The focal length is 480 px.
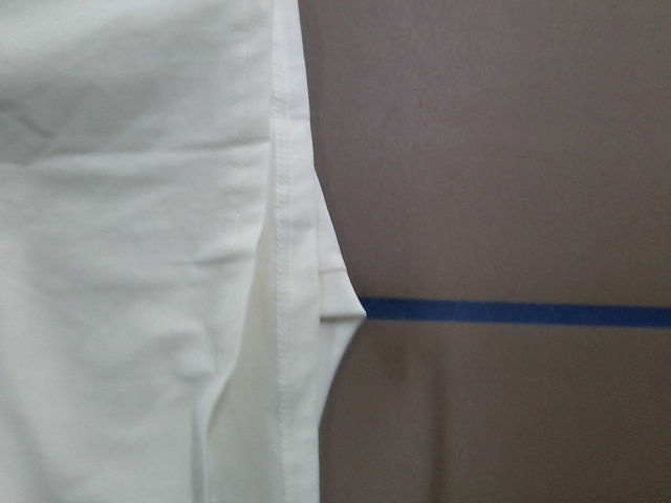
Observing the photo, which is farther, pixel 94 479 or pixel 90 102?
pixel 90 102

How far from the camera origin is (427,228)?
0.228 metres

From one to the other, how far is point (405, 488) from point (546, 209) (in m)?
0.145

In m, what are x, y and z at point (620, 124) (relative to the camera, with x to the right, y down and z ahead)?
(0.144, -0.064, 0.246)

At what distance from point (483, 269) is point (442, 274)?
0.065 ft

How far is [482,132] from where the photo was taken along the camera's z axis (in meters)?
0.238

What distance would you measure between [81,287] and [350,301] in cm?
11.6

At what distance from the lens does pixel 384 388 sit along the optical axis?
0.216m

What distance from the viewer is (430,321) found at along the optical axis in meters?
0.222

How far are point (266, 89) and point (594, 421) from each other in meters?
0.217

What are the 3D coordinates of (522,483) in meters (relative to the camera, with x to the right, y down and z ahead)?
(0.083, 0.104, 0.216)

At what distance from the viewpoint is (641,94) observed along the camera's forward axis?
0.819ft

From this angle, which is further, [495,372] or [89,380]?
[495,372]

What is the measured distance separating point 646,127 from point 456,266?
126mm

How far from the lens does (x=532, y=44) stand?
0.247 meters

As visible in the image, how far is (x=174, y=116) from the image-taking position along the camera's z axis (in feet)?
0.729

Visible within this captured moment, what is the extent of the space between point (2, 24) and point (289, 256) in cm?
17.2

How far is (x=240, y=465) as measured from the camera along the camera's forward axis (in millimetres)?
202

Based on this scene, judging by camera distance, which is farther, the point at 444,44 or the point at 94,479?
the point at 444,44

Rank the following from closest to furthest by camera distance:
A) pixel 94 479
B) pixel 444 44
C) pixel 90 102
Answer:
pixel 94 479
pixel 90 102
pixel 444 44

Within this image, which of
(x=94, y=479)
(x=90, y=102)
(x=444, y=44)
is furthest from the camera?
(x=444, y=44)

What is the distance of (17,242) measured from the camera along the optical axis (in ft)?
0.680

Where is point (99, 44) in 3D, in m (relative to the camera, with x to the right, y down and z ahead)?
(-0.111, -0.096, 0.225)
